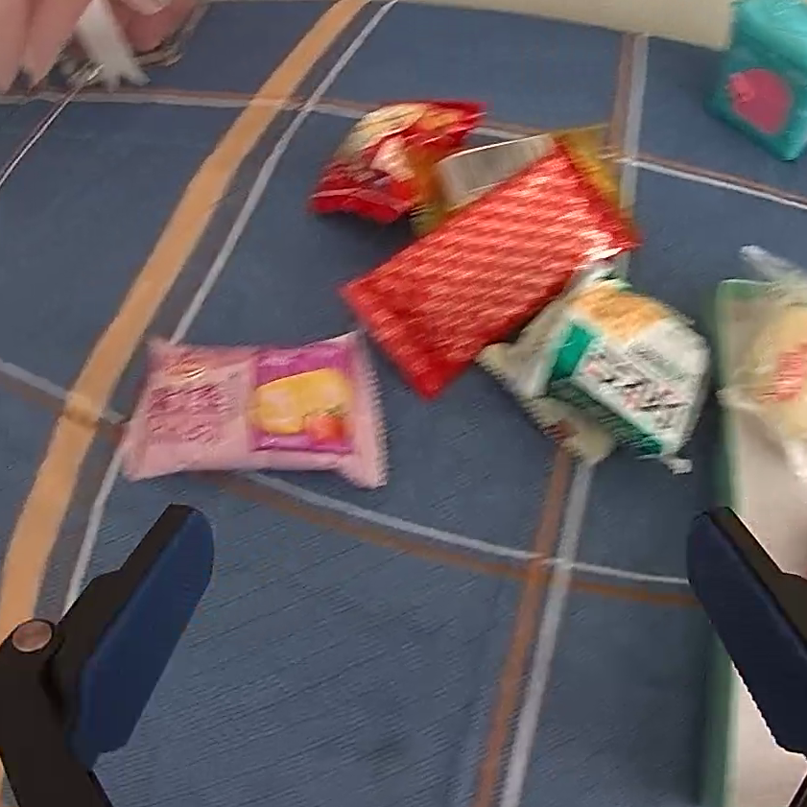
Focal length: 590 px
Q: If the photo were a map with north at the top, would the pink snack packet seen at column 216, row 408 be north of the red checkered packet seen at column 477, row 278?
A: No.
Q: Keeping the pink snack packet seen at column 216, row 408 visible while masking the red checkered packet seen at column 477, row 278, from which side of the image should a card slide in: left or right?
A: Right.
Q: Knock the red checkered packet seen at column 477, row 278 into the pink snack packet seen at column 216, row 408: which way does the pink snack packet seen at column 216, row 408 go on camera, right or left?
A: Left.
